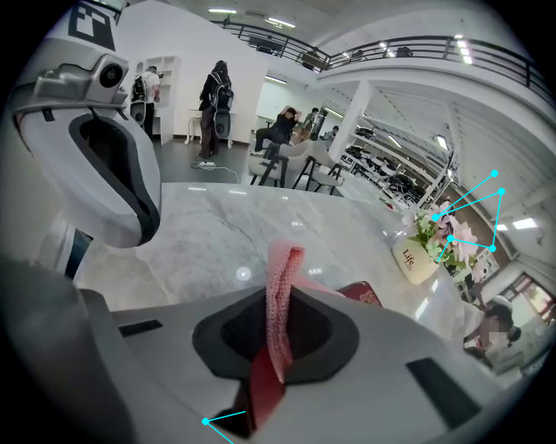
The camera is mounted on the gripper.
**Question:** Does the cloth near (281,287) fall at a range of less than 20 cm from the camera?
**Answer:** Yes

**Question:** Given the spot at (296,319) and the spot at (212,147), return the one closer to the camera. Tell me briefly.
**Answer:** The spot at (296,319) is nearer.

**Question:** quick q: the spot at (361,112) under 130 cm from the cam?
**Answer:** No

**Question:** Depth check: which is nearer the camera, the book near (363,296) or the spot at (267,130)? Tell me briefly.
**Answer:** The book near (363,296) sits closer.

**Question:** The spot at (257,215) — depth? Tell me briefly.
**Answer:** Depth: 23.5 cm.

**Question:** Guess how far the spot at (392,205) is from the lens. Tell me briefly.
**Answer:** It's about 200.2 cm away.

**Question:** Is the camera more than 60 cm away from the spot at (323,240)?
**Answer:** No

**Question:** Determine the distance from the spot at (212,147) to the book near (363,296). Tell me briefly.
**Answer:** roughly 279.5 cm

